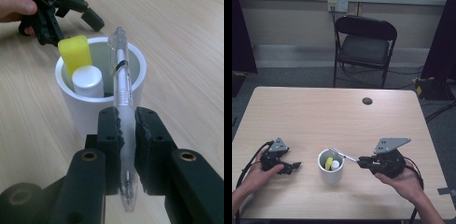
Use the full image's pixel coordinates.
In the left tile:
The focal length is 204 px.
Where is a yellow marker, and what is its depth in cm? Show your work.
Position in the image: (76, 52)
Edge pixels: (70, 37), (81, 66)
Span in the image = sqrt((81 - 70)**2 + (66 - 37)**2) = 31 px
Physical span ~ 2.5 cm
Distance = focal length * physical span / span in the image = 204 * 2.5 / 31 = 16.5 cm
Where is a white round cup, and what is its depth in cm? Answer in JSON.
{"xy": [85, 112], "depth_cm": 18.5}
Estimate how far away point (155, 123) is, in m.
0.085
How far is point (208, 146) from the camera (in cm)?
24.1
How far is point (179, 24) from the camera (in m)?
0.378
